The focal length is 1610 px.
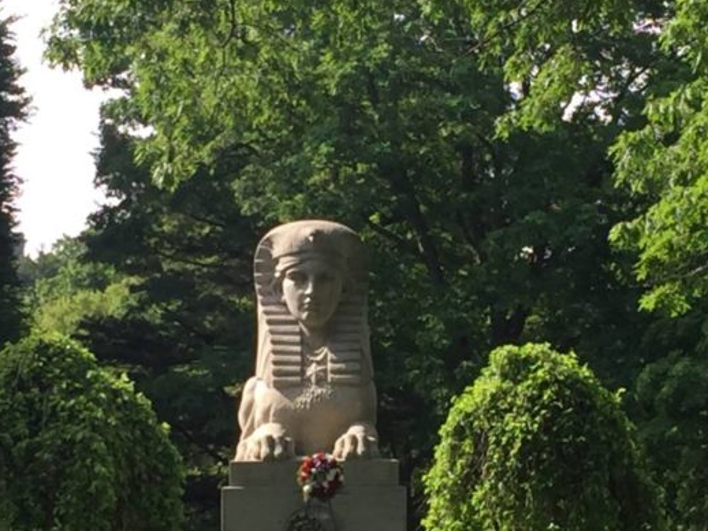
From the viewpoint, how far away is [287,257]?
61.0ft

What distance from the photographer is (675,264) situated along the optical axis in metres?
15.1

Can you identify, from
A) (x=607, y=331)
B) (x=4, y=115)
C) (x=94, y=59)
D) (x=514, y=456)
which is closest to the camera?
(x=94, y=59)

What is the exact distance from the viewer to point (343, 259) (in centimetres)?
1857

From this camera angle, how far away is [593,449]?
18.3m

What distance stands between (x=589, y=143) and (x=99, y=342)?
1176cm

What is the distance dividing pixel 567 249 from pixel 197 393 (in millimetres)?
8080

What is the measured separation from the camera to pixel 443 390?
28139 mm

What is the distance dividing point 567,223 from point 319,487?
12.4 m

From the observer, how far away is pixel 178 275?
3536 centimetres

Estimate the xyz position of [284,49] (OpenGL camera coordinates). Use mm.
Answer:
(-619, 1927, -14558)

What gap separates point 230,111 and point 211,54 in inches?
40.6

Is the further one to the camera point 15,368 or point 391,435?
point 391,435

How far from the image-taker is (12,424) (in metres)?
19.6

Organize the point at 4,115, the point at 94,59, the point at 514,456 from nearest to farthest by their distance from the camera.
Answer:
the point at 94,59
the point at 514,456
the point at 4,115

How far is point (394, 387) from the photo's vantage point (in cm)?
3053

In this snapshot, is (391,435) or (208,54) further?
(391,435)

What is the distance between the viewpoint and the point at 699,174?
45.4 feet

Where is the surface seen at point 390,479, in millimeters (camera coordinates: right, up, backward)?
(391, -2303, -17314)

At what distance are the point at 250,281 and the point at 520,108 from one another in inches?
833

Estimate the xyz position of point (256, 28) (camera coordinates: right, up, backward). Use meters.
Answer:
(-0.85, 2.07, -14.19)

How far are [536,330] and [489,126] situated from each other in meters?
3.91

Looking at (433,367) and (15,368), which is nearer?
(15,368)
